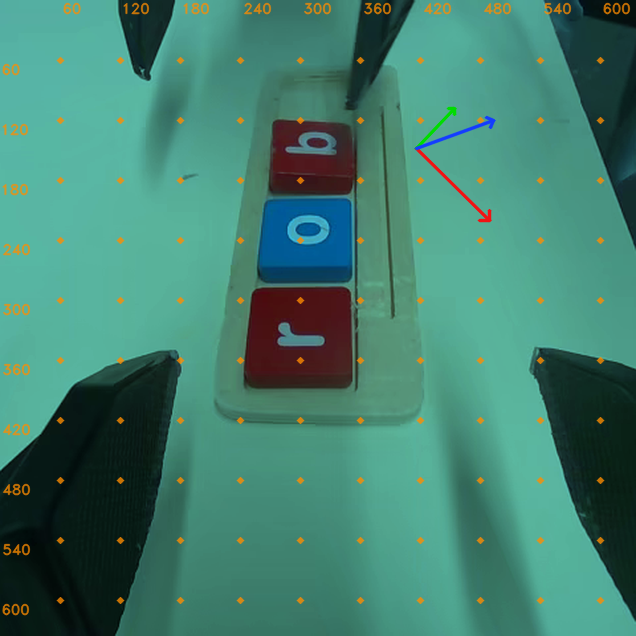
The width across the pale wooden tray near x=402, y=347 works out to 6 cm.
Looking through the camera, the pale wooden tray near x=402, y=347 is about 15 cm away.
